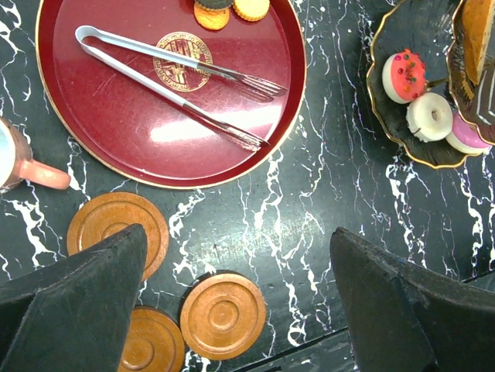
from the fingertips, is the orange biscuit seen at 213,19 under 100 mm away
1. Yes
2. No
2
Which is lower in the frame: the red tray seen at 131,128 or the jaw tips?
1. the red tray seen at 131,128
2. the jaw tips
2
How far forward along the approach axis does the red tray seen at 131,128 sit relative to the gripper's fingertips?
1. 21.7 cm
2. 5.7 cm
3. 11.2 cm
1
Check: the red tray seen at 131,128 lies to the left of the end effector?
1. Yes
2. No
1
